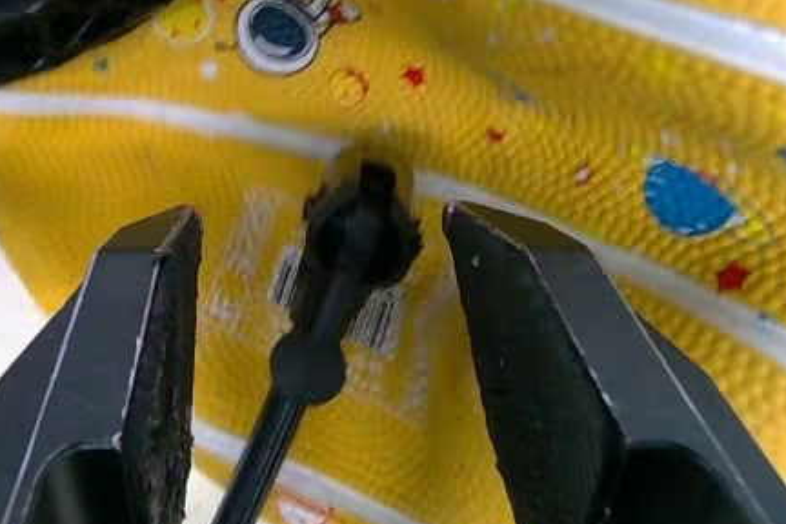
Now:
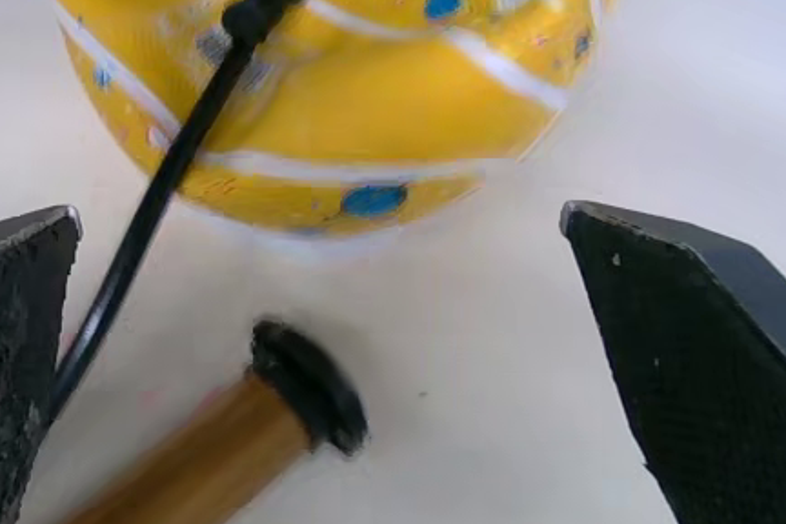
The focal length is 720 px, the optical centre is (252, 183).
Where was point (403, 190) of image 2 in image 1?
hidden
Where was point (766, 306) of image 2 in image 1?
on the gripper
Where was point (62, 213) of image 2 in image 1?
on the gripper
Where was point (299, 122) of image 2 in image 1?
hidden
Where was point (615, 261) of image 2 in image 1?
on the gripper
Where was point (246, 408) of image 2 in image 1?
out of view
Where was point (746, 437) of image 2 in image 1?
on the gripper
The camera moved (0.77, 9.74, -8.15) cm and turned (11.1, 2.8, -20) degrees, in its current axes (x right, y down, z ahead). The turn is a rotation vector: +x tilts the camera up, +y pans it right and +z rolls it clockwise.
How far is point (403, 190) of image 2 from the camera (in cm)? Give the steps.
Same point in image 1: hidden, so can't triangulate
Depth by eye: about 19.9 cm
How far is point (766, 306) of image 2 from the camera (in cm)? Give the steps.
Same point in image 1: it moves with the camera, so can't triangulate
Depth by eye: about 6.6 cm
